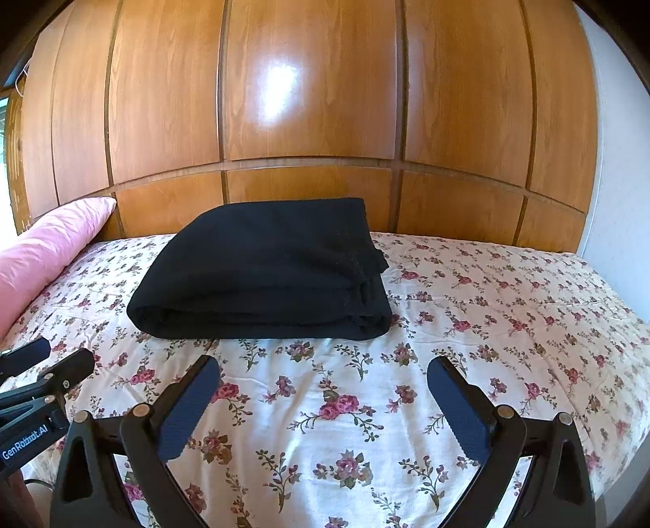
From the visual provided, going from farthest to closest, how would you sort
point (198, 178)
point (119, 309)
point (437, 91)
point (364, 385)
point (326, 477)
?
1. point (198, 178)
2. point (437, 91)
3. point (119, 309)
4. point (364, 385)
5. point (326, 477)

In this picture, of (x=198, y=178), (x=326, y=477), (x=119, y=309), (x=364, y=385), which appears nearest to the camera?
(x=326, y=477)

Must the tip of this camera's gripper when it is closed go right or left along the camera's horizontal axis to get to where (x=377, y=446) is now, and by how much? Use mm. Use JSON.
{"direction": "right", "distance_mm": 40}

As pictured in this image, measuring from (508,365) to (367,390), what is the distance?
17.3 cm

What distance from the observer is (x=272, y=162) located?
0.518 metres

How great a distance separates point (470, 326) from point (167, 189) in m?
0.720

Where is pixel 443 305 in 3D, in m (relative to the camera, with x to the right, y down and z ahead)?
(0.170, 0.035, 0.321)

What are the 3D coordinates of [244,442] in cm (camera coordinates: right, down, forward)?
(-5.8, 12.2, 15.2)

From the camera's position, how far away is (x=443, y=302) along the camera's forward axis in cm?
32.8

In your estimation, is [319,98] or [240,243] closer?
[240,243]

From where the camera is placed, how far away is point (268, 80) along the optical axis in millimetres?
406

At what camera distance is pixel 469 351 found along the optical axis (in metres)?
0.238

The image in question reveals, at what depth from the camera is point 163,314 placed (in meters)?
0.241

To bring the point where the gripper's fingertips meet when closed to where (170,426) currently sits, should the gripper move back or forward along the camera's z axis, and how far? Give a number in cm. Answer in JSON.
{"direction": "back", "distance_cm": 6.8}

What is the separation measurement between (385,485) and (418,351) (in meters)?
0.147

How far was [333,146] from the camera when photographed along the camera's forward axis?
0.497 m

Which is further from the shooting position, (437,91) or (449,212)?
(449,212)

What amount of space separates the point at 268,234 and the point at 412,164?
0.393 m

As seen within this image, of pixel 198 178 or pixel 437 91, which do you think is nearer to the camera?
pixel 437 91

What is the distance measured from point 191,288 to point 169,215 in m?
0.478

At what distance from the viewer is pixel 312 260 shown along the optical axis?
0.896 ft

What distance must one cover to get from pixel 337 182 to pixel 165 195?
45.5cm

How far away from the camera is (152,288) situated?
0.230 metres

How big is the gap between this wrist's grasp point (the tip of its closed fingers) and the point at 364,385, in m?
0.099

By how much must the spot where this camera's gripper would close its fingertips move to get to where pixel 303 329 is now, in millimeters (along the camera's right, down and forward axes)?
(-20, 14, 125)

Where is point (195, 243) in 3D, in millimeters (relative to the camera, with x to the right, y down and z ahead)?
(-169, -49, 302)

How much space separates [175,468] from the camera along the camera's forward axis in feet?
0.409
